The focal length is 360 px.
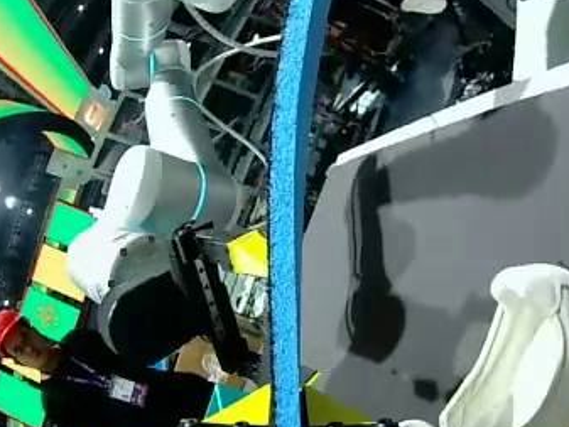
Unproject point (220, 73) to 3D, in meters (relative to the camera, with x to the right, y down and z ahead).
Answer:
(-0.443, -0.967, 2.300)

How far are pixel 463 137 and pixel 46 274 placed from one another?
7211mm

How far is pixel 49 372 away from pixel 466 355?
1.411m

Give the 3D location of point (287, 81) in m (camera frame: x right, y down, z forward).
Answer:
(0.000, -0.030, 0.078)

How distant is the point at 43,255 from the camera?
224.65 inches

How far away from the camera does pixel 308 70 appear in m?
0.077

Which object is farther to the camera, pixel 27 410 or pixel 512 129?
pixel 27 410

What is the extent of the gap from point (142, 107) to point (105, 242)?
2089mm

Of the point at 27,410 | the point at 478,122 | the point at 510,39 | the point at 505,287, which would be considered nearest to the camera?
the point at 505,287

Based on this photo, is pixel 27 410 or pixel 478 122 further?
pixel 27 410

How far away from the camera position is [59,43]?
4.432 meters

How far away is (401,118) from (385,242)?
6.976 ft

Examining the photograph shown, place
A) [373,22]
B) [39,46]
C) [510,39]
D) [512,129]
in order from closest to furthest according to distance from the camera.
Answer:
[512,129], [510,39], [373,22], [39,46]

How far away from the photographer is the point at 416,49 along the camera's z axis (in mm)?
2647

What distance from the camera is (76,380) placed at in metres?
1.102

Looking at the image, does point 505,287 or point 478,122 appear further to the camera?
point 478,122

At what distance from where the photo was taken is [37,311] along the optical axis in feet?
18.213

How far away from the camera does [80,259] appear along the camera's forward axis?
15.26 inches

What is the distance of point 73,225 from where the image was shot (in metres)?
5.960

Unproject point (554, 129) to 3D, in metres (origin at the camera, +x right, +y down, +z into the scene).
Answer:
(0.301, -0.108, 0.313)

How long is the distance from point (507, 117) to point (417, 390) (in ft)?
1.224

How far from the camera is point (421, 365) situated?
37.7 cm

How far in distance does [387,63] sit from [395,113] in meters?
0.472
